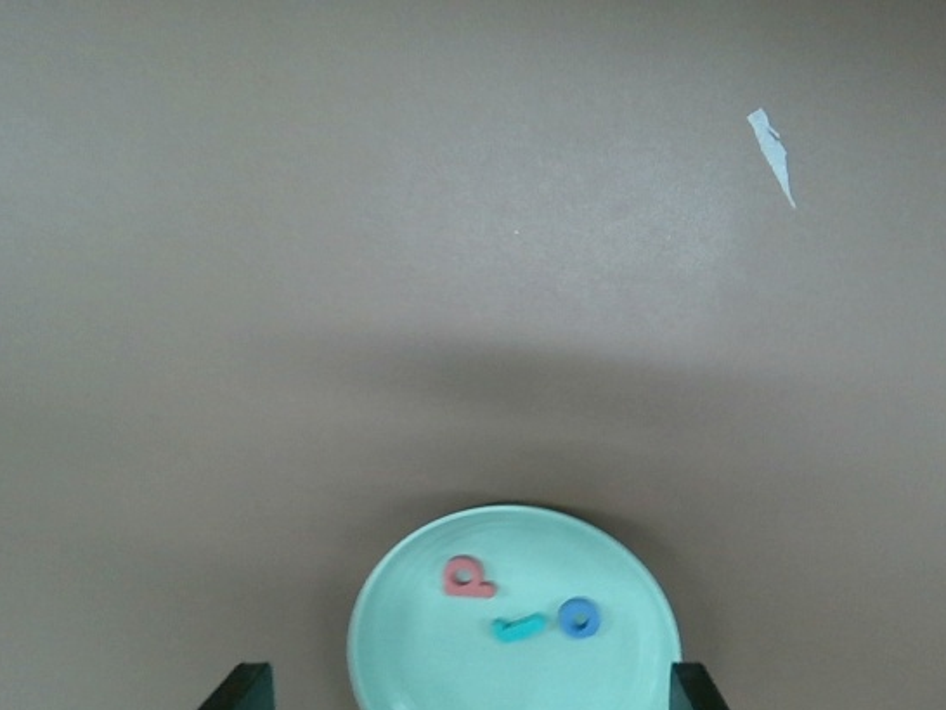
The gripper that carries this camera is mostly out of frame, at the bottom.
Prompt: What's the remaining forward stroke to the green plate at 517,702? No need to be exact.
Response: 255 mm

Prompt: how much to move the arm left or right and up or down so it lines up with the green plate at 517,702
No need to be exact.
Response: 10 mm to the right; 140 mm down

